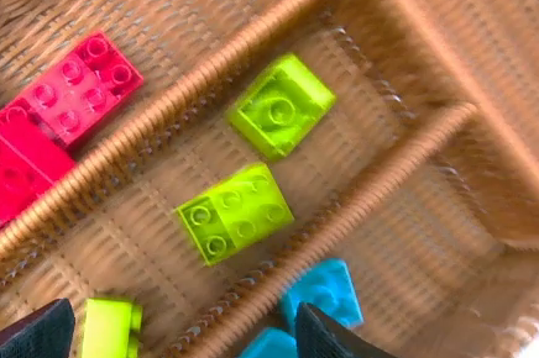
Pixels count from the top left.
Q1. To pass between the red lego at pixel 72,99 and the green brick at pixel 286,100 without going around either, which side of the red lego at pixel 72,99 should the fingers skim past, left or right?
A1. right

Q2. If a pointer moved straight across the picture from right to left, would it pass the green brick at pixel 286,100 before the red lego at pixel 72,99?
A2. yes

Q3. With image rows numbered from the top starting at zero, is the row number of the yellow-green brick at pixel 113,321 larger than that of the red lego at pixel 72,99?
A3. yes

